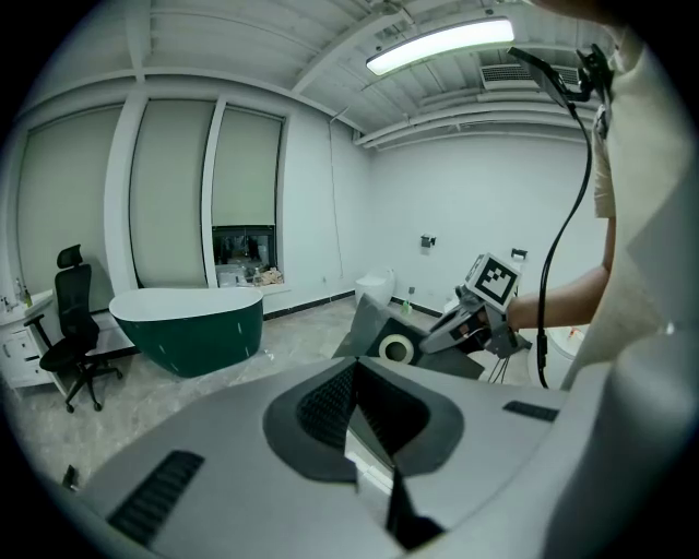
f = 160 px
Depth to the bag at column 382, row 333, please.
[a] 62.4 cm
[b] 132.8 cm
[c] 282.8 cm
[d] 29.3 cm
[d] 29.3 cm
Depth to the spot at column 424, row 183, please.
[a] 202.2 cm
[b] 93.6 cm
[a] 202.2 cm
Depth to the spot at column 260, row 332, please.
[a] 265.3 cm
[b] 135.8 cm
[b] 135.8 cm
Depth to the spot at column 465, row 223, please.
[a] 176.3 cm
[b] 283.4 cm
[a] 176.3 cm
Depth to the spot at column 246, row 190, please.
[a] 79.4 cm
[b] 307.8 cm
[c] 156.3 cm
[c] 156.3 cm
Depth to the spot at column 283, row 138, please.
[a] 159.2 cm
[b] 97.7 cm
[a] 159.2 cm
